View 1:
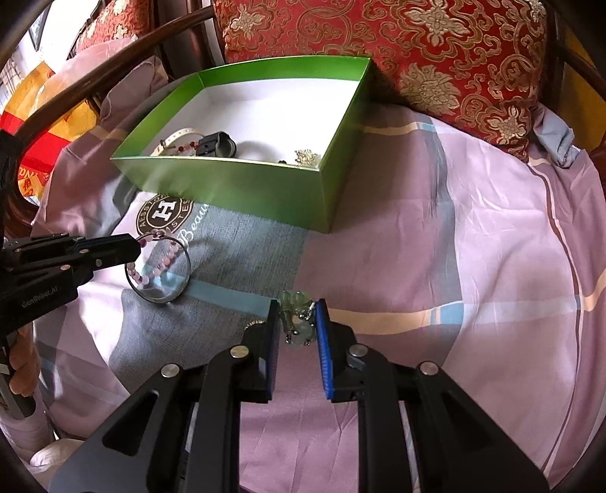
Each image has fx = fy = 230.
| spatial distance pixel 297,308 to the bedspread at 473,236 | 15 cm |
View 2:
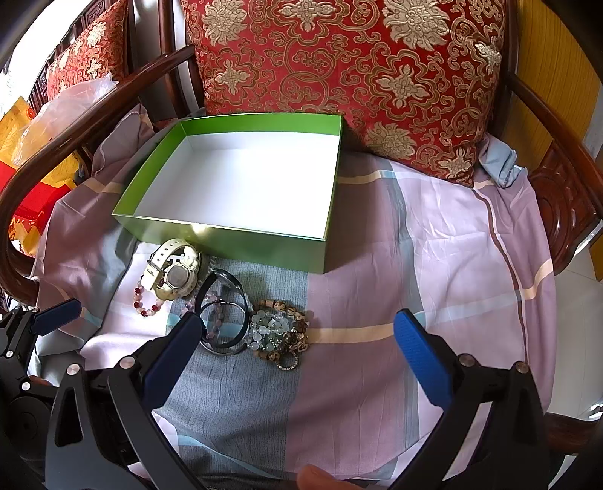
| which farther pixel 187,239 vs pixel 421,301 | pixel 187,239 |
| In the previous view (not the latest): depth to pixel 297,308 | 12 cm |
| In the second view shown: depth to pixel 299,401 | 18 cm |
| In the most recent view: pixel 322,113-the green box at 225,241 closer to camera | the green box at 225,241 |
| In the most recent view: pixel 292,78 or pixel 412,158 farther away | pixel 412,158 |
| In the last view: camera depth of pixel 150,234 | 26 cm |
